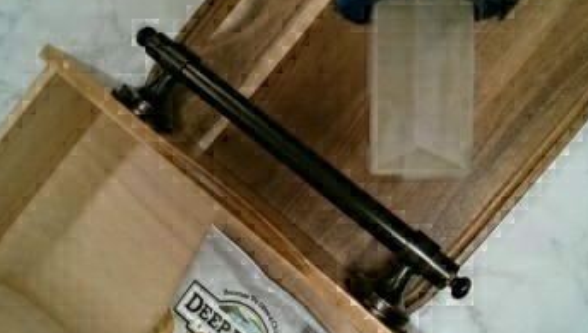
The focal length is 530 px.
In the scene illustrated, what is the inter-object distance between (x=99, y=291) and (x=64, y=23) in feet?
0.862

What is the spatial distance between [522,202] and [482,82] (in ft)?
0.337

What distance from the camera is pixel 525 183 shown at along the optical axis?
0.413 m

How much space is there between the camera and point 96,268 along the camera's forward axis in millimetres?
469

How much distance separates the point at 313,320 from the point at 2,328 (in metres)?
0.283

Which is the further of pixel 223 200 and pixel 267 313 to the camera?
pixel 267 313

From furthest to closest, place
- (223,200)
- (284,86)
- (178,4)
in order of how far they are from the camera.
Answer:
(178,4) > (284,86) > (223,200)

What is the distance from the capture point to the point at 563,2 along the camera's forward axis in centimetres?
41.7

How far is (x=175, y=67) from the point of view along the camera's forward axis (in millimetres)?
401

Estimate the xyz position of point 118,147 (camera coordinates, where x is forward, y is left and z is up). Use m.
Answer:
(0.473, 0.155, 0.017)

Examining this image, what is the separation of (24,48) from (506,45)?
0.454 meters

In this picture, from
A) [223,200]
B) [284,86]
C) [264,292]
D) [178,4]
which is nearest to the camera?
[223,200]

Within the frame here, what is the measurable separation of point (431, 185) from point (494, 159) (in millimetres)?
54

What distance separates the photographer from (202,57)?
477 millimetres

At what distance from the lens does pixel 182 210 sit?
1.492ft

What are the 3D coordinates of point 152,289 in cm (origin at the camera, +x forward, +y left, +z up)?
(45.5, 11.9, -10.4)

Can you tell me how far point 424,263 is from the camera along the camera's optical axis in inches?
13.81

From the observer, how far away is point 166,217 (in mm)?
457

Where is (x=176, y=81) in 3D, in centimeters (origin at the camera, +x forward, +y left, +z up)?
(40.9, 9.0, 6.6)

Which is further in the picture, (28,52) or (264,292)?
(28,52)

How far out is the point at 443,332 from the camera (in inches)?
16.95

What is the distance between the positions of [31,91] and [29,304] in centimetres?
20.1
